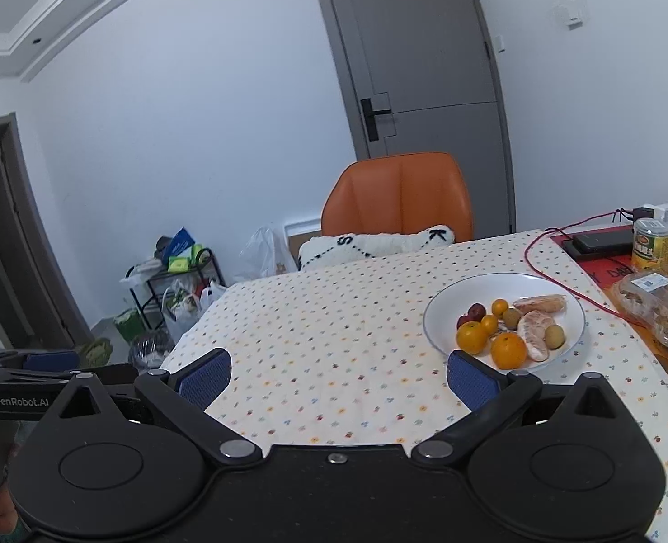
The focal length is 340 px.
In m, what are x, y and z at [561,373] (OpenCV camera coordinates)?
(0.252, 0.113, 0.300)

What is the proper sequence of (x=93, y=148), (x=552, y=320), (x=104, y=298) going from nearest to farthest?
(x=552, y=320), (x=93, y=148), (x=104, y=298)

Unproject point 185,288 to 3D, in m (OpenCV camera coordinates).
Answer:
(-0.905, 0.101, 1.910)

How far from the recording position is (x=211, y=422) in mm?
64

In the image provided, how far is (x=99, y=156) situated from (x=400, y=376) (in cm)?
239.6

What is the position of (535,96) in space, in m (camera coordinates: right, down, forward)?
(0.906, -0.788, 1.167)

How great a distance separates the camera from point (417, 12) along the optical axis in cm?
137.7

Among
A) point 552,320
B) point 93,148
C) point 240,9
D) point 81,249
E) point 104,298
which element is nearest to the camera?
point 552,320

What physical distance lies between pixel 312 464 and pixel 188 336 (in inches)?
23.03

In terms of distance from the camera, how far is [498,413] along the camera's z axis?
67mm

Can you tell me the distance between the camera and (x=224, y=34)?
1.49 m

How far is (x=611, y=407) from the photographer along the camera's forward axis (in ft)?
0.19

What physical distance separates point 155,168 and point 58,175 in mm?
984

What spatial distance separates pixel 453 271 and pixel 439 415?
1.034 feet

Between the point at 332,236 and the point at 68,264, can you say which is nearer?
the point at 332,236

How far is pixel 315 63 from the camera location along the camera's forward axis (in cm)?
155.7

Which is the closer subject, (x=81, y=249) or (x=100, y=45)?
(x=100, y=45)

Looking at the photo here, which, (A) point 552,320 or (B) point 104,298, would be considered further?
(B) point 104,298

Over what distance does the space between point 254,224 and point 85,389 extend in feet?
6.44

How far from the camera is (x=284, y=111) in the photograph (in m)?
1.68

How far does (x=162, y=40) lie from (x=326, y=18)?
1006 millimetres

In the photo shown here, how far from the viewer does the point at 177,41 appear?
1.50 metres

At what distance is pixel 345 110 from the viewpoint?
1.66 meters
